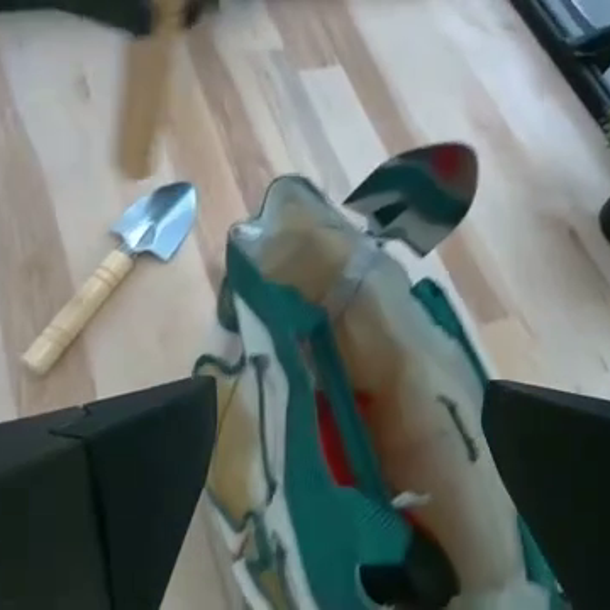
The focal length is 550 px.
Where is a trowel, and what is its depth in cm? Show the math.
Pixel: (151, 229)
Endpoints: (22, 360), (194, 188)
Size in pixels = √((194 - 22)² + (360 - 188)²) = 243 px
True size ≈ 17.0 cm
Distance = focal length × true size / size in pixels = 550 × 17.0 / 243 = 38.5 cm
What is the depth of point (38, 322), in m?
0.35
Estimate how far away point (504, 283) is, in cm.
42.4
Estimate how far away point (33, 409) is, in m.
0.32
